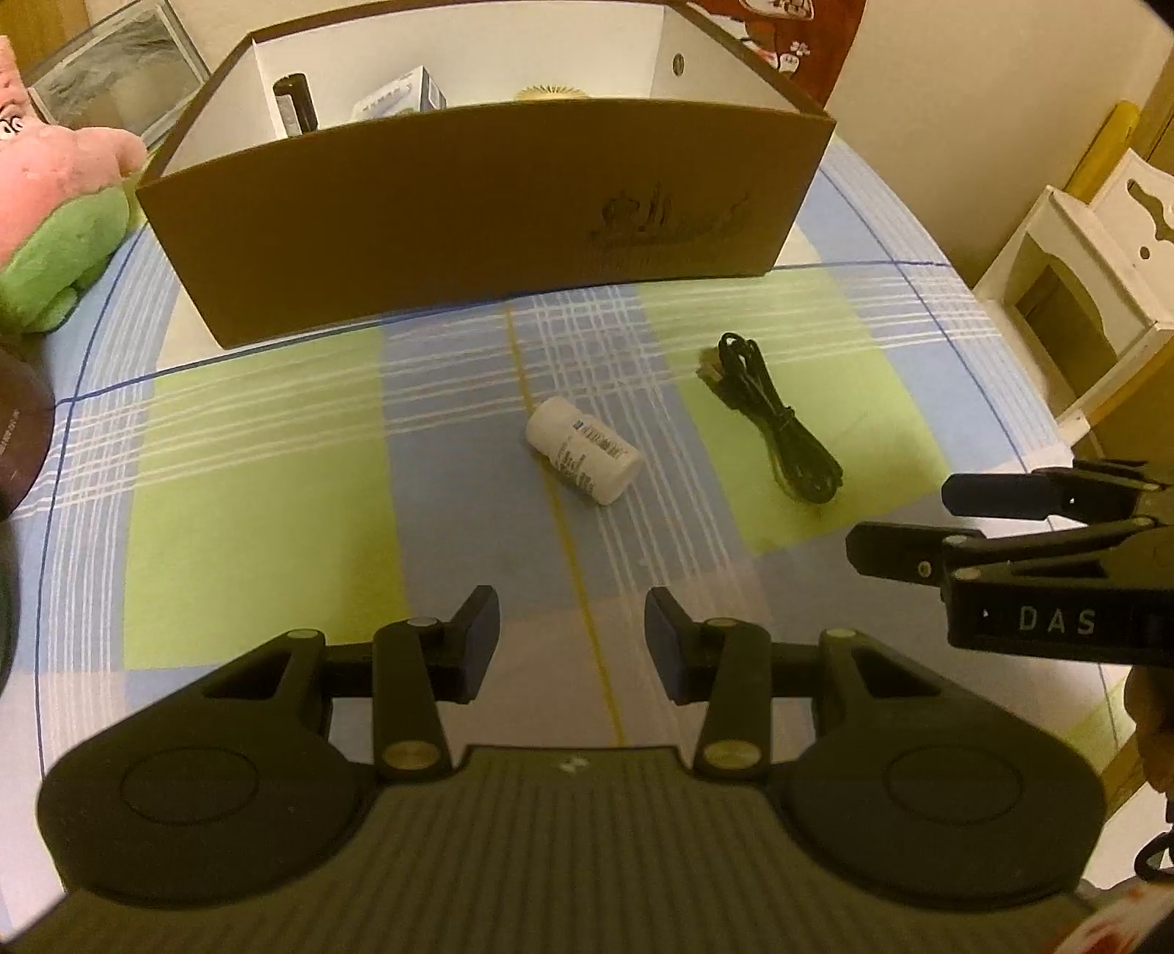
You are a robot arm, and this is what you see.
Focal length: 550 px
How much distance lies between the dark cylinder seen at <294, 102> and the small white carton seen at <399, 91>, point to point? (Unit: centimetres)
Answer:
about 7.9 cm
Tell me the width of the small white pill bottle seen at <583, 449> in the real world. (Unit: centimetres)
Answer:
about 2.8 cm
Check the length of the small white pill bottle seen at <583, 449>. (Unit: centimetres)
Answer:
about 5.1 cm
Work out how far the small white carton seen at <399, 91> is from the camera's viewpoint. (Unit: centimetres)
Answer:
about 31.5 cm
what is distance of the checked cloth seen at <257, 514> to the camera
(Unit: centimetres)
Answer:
about 22.5 cm
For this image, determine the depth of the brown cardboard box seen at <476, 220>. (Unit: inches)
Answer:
about 9.5 in
